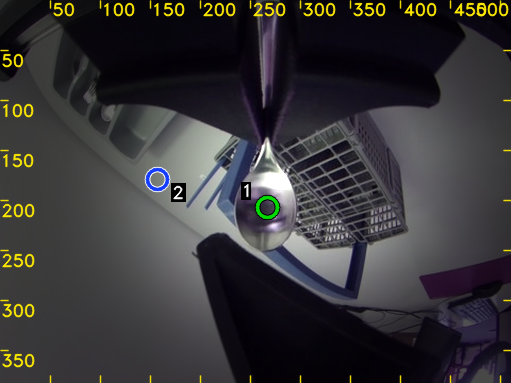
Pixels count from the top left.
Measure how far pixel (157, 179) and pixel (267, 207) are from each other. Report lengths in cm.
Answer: 54.6
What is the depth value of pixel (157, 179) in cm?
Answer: 58.8
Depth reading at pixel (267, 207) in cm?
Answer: 10.7
